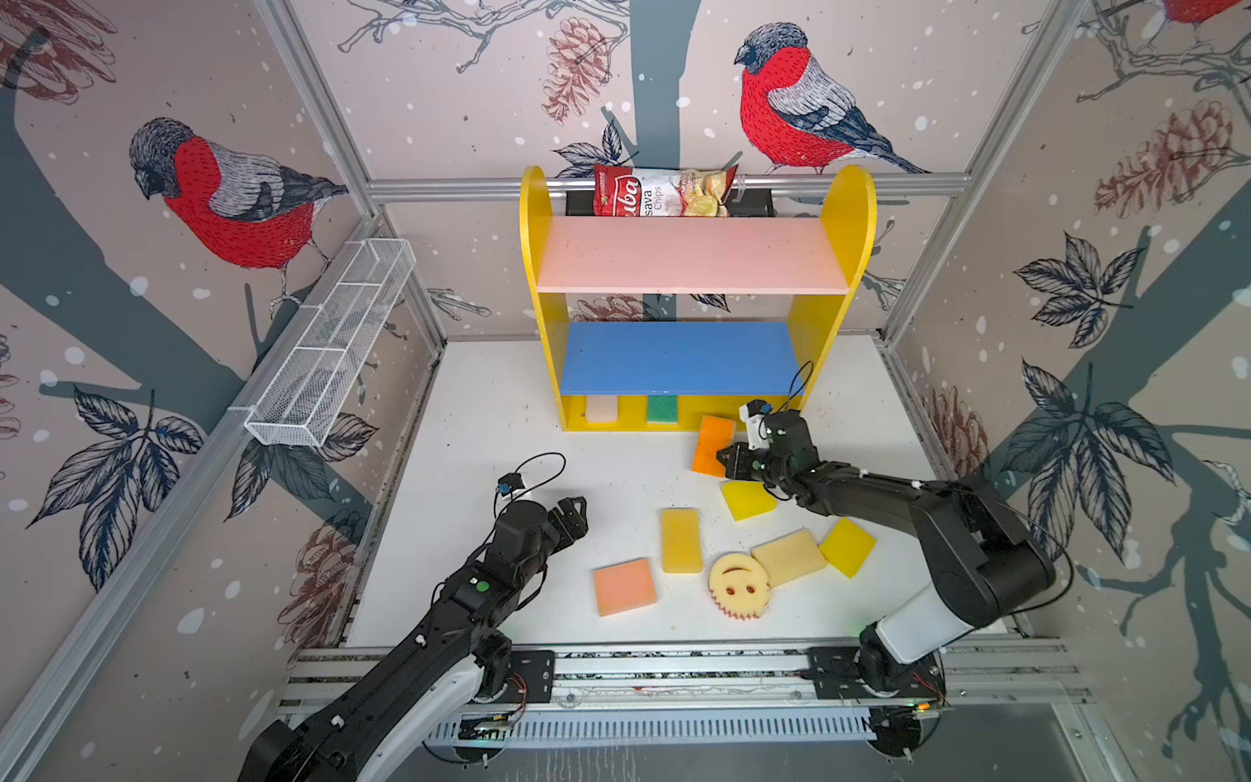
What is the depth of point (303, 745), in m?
0.432
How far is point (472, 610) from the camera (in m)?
0.577
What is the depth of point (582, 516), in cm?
79.2
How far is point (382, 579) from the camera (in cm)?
86.1
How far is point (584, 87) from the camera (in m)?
0.842
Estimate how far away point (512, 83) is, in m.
0.829
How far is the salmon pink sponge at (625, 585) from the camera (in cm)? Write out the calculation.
True span ≈ 10.4 cm
Edge pixels: (596, 591), (654, 579)
Span in pixels = √((654 − 596)² + (591 − 579)²) = 59 px
Focal length ≈ 470 px
Distance from the camera = focal length × true span / span in pixels = 470 × 10.4 / 59 = 82.8 cm
